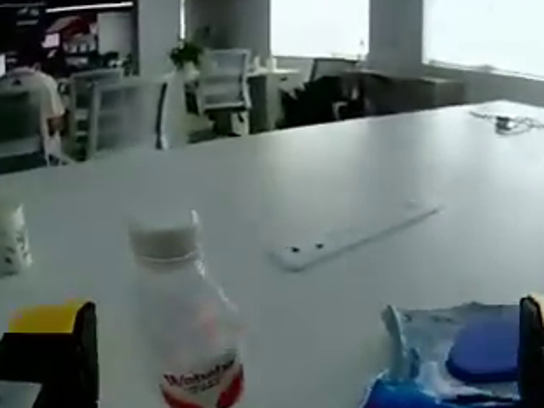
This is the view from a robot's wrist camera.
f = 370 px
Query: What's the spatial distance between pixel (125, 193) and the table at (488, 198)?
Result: 657 mm
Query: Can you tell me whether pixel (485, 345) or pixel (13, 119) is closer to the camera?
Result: Pixel (485, 345)
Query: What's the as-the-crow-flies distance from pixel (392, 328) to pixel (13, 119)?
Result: 2152 mm
